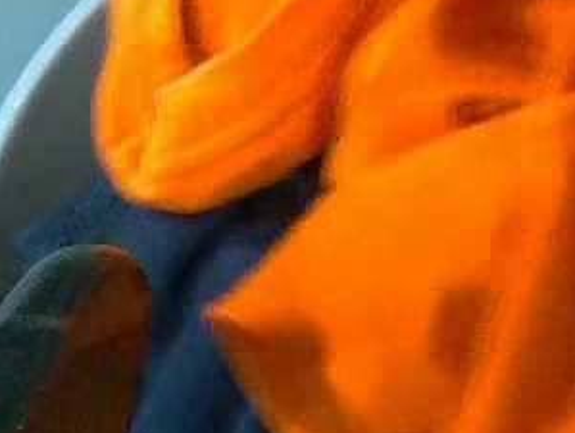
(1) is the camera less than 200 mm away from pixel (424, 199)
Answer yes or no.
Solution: yes
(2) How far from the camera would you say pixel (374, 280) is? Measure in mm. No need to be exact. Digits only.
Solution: 121
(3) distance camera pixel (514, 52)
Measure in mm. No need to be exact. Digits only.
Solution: 133
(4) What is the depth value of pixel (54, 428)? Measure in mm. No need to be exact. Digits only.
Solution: 71
